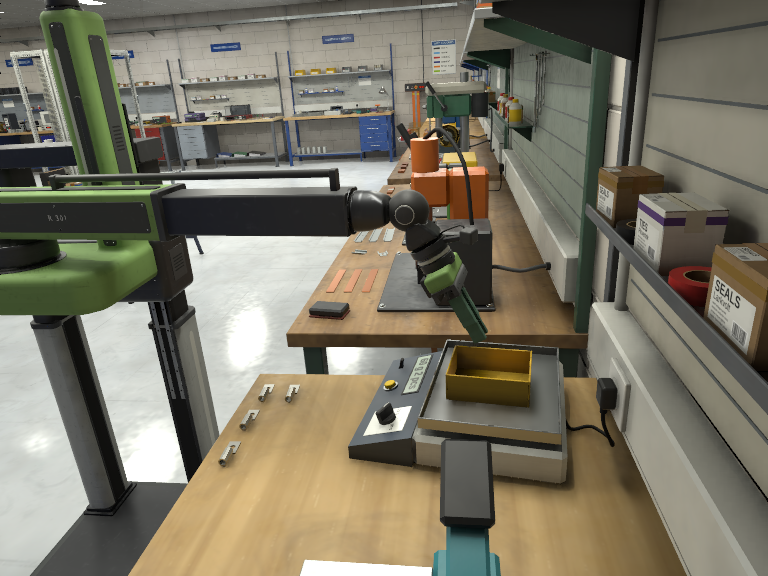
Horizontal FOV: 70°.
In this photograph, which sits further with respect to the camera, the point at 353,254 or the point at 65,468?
the point at 65,468

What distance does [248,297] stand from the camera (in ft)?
13.390

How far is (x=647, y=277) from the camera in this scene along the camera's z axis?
1.878ft

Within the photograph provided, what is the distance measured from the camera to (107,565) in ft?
4.923

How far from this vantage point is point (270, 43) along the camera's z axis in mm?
10290

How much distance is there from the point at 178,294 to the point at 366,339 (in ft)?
1.686

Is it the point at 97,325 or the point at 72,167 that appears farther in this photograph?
the point at 72,167

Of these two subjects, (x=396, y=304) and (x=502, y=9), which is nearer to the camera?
(x=502, y=9)

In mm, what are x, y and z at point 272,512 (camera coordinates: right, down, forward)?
(-168, 338, 819)

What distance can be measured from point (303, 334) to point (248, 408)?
0.338 m

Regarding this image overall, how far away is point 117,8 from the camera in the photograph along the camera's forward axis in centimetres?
918.7

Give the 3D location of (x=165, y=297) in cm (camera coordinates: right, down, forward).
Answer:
(-53.7, 2.3, 133.5)

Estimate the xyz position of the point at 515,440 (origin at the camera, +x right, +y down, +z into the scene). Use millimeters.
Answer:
(206, 238, 849)

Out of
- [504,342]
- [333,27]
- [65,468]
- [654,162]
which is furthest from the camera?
[333,27]

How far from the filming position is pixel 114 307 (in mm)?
4053

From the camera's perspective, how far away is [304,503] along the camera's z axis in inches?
32.78

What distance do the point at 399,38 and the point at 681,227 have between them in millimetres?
10457

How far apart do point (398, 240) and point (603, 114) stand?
110.0 cm

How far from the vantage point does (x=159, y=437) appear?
2.498m

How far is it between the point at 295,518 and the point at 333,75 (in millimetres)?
10532

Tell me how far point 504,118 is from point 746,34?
196.8cm

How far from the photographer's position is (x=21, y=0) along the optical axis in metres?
7.884

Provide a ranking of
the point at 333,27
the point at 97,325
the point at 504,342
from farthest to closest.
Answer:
the point at 333,27, the point at 97,325, the point at 504,342
